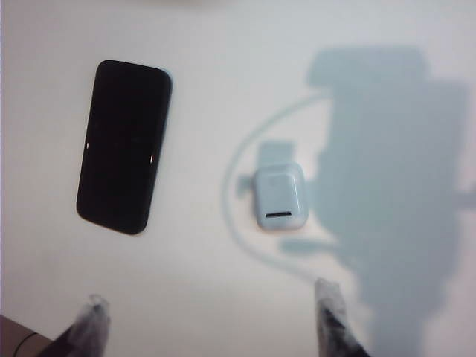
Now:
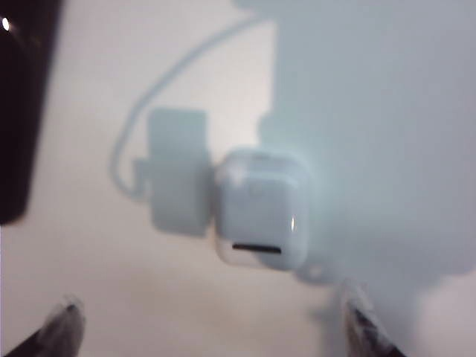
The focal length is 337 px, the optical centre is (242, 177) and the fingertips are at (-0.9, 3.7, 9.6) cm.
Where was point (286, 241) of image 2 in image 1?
[293, 207]
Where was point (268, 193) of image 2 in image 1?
[279, 182]
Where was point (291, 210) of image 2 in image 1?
[293, 190]
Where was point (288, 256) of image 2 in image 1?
[295, 216]
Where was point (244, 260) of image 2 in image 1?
[272, 223]
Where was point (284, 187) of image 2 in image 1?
[286, 178]
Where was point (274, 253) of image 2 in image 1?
[287, 216]
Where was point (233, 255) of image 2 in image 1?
[266, 221]
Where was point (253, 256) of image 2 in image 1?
[277, 219]
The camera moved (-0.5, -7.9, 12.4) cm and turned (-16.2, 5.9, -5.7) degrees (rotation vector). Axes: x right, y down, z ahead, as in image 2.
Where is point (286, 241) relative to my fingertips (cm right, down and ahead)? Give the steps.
Same point in image 1: (293, 207)
Lens distortion: small
Corrected for the turn = (293, 207) rotated by (16.2, -5.9, 5.7) degrees = (260, 114)
Shift in y = 114 − 241 = -127 px
Pixels from centre = 114 − 177 = -63 px
Depth = (focal length × move down − pixels from centre × move ahead) ÷ shift = (337 × (-7.9) − (-63) × 12.4) ÷ (-127) = (-2662.3 − (-781.2)) ÷ (-127) = -1881.1 ÷ (-127) = 14.8 cm
Right of the camera = (x − centre x) × depth ÷ focal length = (286 − 242) × 14.8 ÷ 337 = 1.9 cm
Down from the camera = (y − centre y) × depth ÷ focal length = (241 − 177) × 14.8 ÷ 337 = 2.8 cm
From the fingertips = (right, down, depth) − fingertips = (1.9, 2.8, 14.8) − (-0.9, 3.7, 9.6) = (2.8, -0.9, 5.2) cm
Is that point where the fingertips would close? no
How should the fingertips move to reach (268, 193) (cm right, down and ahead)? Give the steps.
Same point in image 1: (279, 182)
Lens distortion: small
Corrected for the turn = (279, 182) rotated by (16.2, -5.9, 5.7) degrees = (249, 87)
Shift in y = 87 − 193 = -106 px
Pixels from centre = 87 − 177 = -90 px
Depth = (focal length × move down − pixels from centre × move ahead) ÷ shift = (337 × (-7.9) − (-90) × 12.4) ÷ (-106) = (-2662.3 − (-1116)) ÷ (-106) = -1546.3 ÷ (-106) = 14.6 cm
Right of the camera = (x − centre x) × depth ÷ focal length = (268 − 242) × 14.6 ÷ 337 = 1.1 cm
Down from the camera = (y − centre y) × depth ÷ focal length = (193 − 177) × 14.6 ÷ 337 = 0.7 cm
From the fingertips = (right, down, depth) − fingertips = (1.1, 0.7, 14.6) − (-0.9, 3.7, 9.6) = (2.0, -3.0, 5.0) cm
Is that point where the fingertips would close? no
